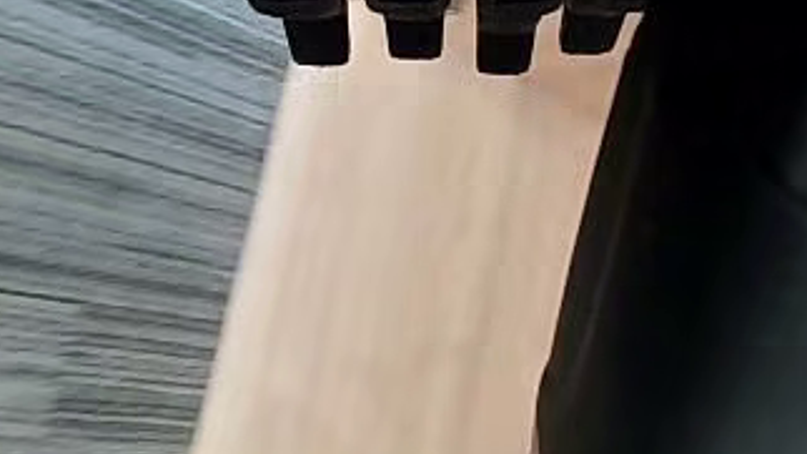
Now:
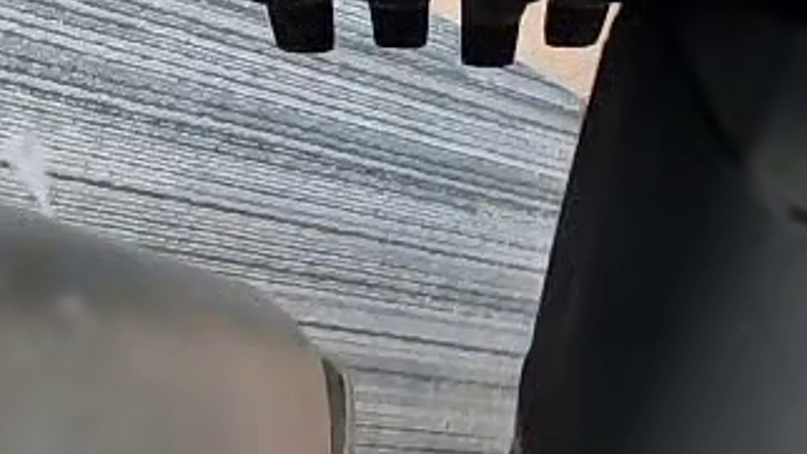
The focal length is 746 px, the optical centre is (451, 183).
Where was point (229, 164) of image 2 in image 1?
out of view
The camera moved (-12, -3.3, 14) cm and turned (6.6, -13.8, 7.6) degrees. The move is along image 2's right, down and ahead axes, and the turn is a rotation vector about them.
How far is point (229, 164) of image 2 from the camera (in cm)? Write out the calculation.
In image 1: out of view, so can't triangulate
Depth by eye ≈ 47.9 cm
